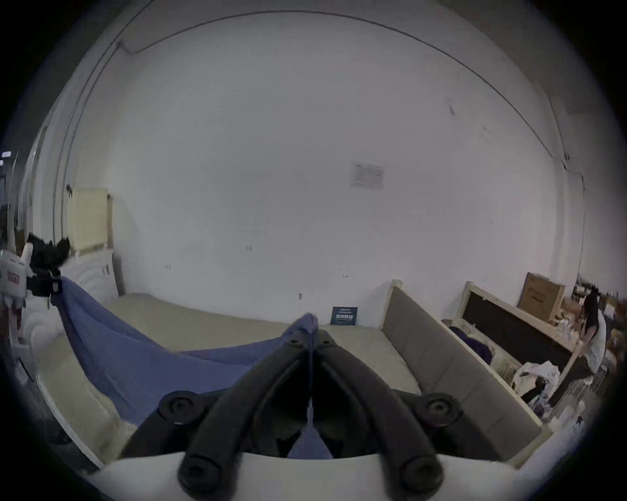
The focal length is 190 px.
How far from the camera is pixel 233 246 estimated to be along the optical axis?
1086 mm

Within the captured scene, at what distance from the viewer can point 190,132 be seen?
901 millimetres

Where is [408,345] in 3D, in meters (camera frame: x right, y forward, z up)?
(0.490, 0.795, -0.490)

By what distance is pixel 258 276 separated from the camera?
1.13 metres

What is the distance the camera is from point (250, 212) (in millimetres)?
1055

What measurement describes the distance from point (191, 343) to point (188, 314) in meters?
0.34

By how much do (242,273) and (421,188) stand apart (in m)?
1.33

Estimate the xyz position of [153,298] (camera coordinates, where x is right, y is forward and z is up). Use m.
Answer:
(-1.282, 1.090, -0.380)

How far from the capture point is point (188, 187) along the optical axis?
0.98 meters

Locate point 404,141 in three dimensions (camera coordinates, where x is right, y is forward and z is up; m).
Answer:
(0.623, 1.027, 0.749)

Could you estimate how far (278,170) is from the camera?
3.343ft

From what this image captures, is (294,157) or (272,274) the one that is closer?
(294,157)

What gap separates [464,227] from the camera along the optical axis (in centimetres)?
117.1

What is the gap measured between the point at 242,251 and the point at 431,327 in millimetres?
1107

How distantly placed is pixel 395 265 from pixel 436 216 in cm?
47.8

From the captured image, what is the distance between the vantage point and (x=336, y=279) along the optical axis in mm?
1176

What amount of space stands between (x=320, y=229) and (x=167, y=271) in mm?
1142

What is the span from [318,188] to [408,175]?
24.28 inches

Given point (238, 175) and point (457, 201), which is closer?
point (238, 175)

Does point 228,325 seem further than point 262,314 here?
No

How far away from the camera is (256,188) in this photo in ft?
3.38
